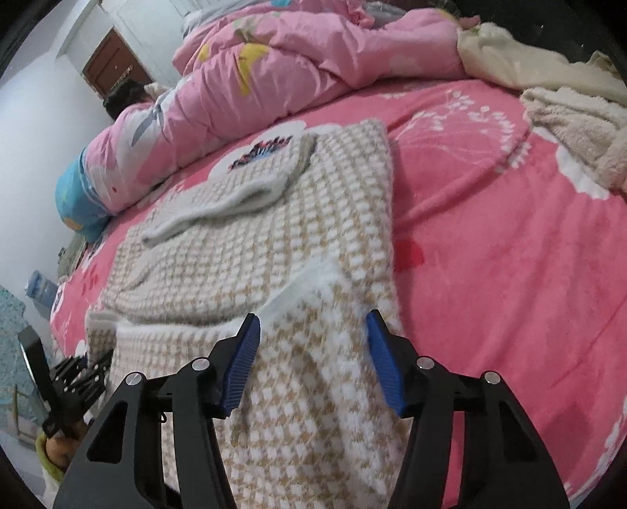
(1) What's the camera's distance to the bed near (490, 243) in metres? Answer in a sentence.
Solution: The z-distance from the camera to the bed near (490, 243) is 0.141 m.
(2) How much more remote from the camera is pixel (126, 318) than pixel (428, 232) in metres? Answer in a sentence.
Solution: With pixel (428, 232) set to zero depth, pixel (126, 318) sits at 0.071 m.
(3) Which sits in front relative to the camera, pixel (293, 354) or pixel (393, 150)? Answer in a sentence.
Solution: In the comparison between pixel (293, 354) and pixel (393, 150), the closer to the camera is pixel (293, 354).
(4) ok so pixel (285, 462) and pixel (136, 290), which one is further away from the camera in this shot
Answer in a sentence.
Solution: Of the two, pixel (285, 462) and pixel (136, 290), the farther is pixel (136, 290).
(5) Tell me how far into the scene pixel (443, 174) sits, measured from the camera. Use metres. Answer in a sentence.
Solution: Pixel (443, 174) is at a depth of 0.186 m.
